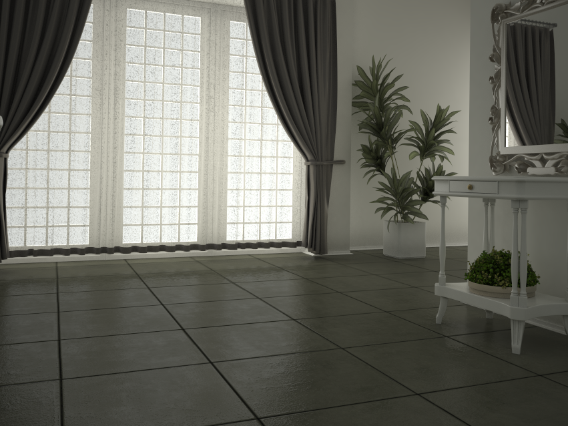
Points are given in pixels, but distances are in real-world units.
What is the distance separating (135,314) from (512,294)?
6.64 ft

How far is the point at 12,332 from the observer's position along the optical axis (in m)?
3.00

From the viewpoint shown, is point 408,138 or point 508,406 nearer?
point 508,406

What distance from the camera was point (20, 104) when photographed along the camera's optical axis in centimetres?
469

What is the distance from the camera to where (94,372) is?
7.93 feet

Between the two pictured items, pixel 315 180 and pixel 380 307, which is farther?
pixel 315 180

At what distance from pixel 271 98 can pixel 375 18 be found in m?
1.85

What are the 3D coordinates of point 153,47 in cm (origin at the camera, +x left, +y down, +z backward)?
(117, -149, -524)

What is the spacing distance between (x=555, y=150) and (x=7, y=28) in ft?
13.6

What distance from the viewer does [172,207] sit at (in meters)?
5.36

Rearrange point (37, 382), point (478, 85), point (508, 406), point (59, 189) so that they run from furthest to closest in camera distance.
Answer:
point (59, 189) → point (478, 85) → point (37, 382) → point (508, 406)

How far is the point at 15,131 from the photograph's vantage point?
15.3 feet

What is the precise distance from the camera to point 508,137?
130 inches

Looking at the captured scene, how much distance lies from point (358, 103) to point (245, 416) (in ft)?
15.4

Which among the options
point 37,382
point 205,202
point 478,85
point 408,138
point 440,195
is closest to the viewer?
point 37,382

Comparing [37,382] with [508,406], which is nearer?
[508,406]

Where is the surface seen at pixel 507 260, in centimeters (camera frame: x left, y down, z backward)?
(-112, 24, -294)

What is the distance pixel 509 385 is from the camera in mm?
2281

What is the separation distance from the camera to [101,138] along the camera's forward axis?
514 centimetres

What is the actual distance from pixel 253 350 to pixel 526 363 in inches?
46.9

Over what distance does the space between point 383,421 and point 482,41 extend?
8.39 ft

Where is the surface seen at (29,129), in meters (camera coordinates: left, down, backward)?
(2.05, -0.67, -4.78)

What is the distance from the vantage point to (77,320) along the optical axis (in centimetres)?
325
